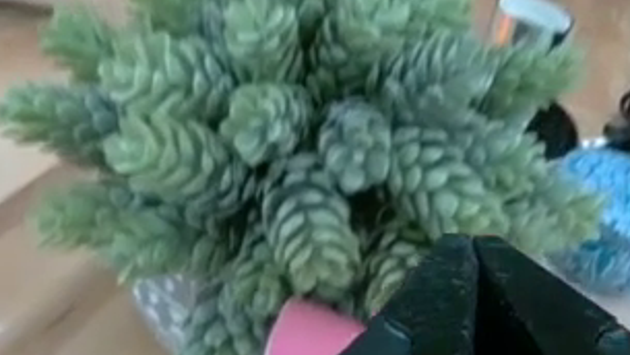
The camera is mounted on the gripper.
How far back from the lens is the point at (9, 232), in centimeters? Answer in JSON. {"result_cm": 24.8}
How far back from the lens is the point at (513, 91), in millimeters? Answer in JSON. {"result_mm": 170}
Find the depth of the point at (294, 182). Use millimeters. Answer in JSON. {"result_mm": 147}
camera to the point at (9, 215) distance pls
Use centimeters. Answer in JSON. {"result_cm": 25.3}
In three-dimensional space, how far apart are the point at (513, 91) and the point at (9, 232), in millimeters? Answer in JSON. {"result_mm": 181}
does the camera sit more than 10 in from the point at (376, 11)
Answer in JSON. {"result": false}
